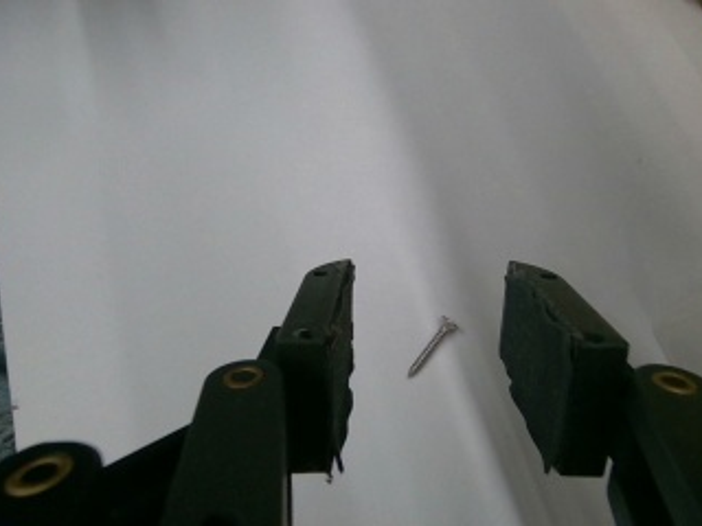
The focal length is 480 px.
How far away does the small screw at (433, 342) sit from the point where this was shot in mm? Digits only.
167
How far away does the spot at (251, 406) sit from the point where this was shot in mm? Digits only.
62
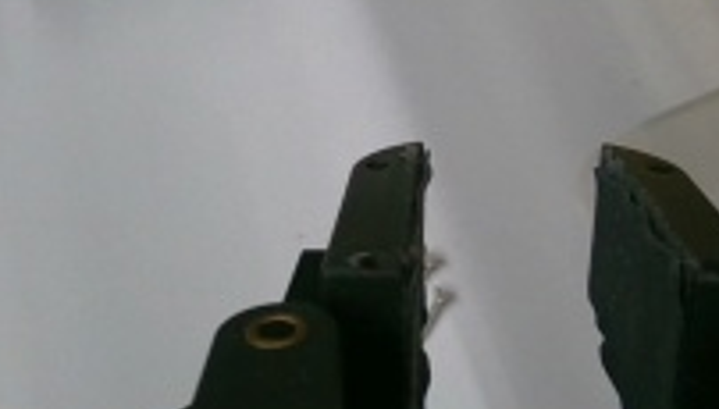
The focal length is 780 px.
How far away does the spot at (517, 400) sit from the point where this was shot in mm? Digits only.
236
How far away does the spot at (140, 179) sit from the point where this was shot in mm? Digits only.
291
